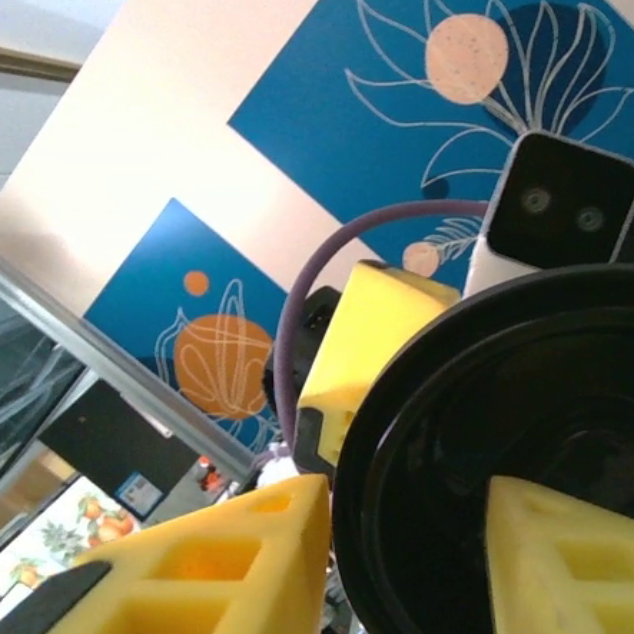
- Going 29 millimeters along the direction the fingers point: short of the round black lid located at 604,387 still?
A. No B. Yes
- A.
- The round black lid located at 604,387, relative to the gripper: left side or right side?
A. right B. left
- A.
